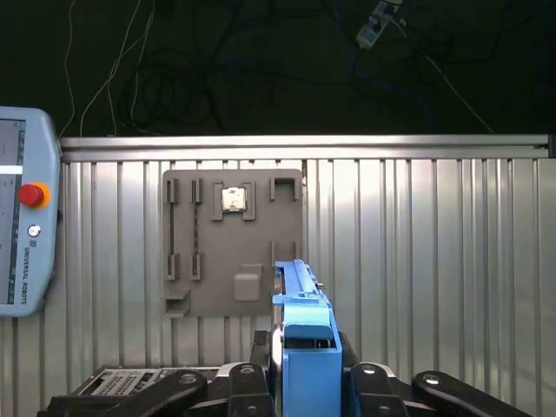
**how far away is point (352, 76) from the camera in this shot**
136.3 centimeters

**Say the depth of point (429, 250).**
52.6 centimeters

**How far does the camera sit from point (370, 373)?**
11.2 centimeters

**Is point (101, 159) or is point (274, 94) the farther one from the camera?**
point (274, 94)

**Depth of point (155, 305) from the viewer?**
51.7 centimeters

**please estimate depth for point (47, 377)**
51.2 centimeters

